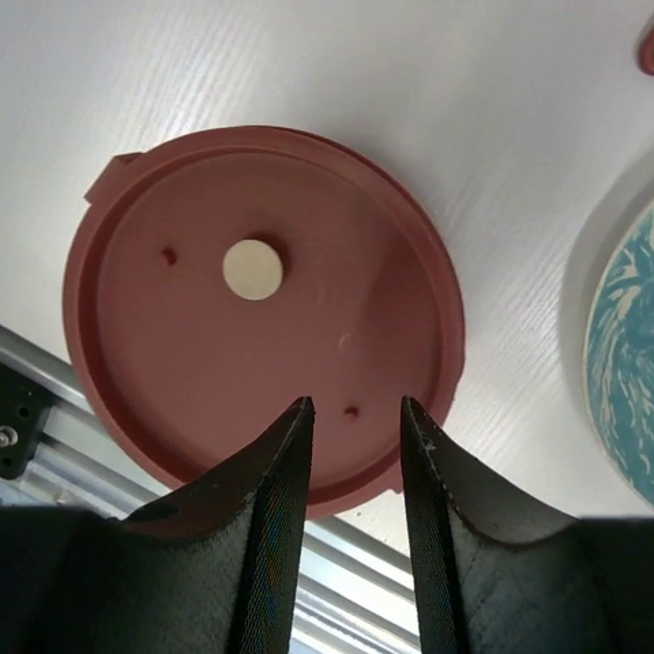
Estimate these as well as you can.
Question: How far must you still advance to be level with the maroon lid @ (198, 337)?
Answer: 46mm from the fingertips.

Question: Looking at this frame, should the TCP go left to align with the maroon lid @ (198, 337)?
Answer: Yes.

